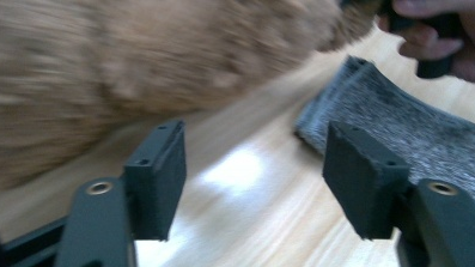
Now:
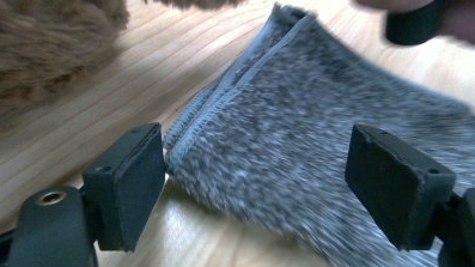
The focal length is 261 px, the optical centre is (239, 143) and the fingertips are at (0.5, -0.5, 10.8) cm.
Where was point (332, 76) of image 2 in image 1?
[383, 100]
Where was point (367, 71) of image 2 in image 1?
[406, 99]
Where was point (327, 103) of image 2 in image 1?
[382, 115]
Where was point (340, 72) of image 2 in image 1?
[389, 98]
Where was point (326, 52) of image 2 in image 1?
[379, 85]
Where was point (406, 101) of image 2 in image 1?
[433, 119]
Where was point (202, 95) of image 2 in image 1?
[314, 101]
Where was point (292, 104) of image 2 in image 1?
[363, 113]
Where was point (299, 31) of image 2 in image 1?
[363, 72]
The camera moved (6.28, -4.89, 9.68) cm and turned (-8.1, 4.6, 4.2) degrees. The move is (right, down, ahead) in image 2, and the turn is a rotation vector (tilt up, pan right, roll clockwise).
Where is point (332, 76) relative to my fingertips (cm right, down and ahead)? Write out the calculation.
Same point in image 1: (383, 100)
Lens distortion: small, but the shift is too small to rely on once the turn is undone
Estimated depth ~ 15.9 cm
Right of the camera = (x - centre x) * depth / focal length = (332 - 239) * 15.9 / 261 = 5.7 cm
Down from the camera = (y - centre y) * depth / focal length = (76 - 143) * 15.9 / 261 = -4.1 cm
Offset = (right, down, depth) - fingertips = (5.7, -4.1, 15.9) - (0.5, -0.5, 10.8) = (5.2, -3.6, 5.1) cm
If I closed now, would that point be between the fingertips? no
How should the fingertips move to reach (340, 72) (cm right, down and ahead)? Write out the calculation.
Same point in image 1: (389, 98)
Lens distortion: small, but the shift is too small to rely on once the turn is undone
Estimated depth ~ 16.1 cm
Right of the camera = (x - centre x) * depth / focal length = (340 - 239) * 16.1 / 261 = 6.2 cm
Down from the camera = (y - centre y) * depth / focal length = (72 - 143) * 16.1 / 261 = -4.4 cm
Offset = (right, down, depth) - fingertips = (6.2, -4.4, 16.1) - (0.5, -0.5, 10.8) = (5.7, -3.9, 5.3) cm
If I closed now, would that point be between the fingertips? no
